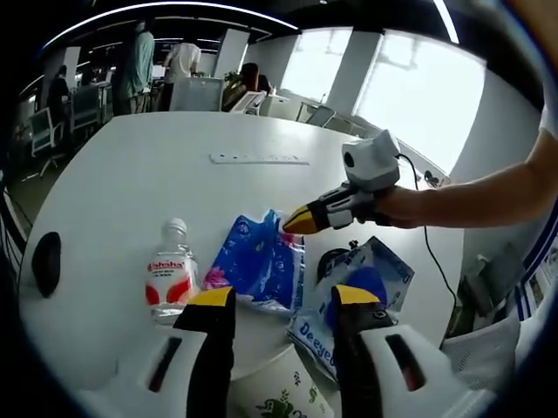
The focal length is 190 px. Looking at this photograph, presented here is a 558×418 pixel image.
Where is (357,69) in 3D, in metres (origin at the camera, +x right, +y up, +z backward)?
(1.200, 2.257, -2.173)

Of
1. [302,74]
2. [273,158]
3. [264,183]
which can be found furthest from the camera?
[302,74]

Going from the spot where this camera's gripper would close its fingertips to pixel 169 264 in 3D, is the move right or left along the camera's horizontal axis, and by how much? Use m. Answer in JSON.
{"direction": "left", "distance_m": 0.097}

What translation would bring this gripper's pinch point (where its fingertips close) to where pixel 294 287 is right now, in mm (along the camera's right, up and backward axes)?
(14, -42, -74)

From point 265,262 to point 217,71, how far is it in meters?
5.969

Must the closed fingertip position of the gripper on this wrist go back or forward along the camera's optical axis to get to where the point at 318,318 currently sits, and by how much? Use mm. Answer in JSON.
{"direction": "forward", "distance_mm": 40}

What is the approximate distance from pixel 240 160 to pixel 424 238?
1.831 ft

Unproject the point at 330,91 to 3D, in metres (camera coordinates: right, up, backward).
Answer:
(0.831, 2.062, -2.718)

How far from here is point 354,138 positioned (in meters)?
1.393

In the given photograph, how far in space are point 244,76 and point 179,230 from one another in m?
2.059

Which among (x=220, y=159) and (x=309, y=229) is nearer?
(x=309, y=229)

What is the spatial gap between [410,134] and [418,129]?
15.8 centimetres

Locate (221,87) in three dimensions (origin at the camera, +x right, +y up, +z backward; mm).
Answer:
(-541, 1038, -1268)

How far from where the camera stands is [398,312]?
0.634ft

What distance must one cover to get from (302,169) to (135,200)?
1.365 ft

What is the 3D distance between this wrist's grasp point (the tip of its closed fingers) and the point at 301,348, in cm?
7.3

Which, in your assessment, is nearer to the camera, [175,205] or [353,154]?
[353,154]

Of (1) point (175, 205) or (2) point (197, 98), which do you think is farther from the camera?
(2) point (197, 98)

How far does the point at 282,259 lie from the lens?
223mm

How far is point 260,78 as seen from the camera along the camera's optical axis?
81.01 inches

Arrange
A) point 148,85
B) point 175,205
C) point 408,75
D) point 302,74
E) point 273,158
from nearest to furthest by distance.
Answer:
point 175,205 < point 273,158 < point 408,75 < point 148,85 < point 302,74

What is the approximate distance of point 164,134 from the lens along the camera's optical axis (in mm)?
462

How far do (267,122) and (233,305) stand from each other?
92.1cm

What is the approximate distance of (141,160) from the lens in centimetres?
32.3

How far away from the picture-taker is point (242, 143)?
54.2 cm

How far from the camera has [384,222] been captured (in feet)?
0.838

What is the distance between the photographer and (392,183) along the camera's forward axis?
0.223 m
